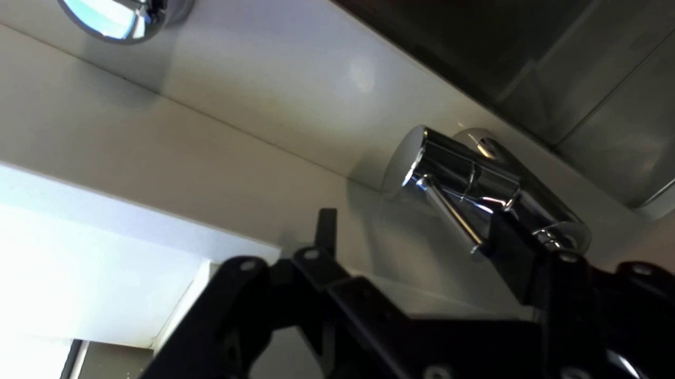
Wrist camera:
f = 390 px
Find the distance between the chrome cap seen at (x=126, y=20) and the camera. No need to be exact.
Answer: Looks like 154 mm.
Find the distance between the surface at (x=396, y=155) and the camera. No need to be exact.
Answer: Looks like 235 mm.
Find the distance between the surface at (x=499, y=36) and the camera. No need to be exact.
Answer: Looks like 447 mm.
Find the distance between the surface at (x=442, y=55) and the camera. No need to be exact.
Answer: Looks like 445 mm.
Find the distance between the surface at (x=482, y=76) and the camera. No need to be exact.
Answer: Looks like 472 mm.
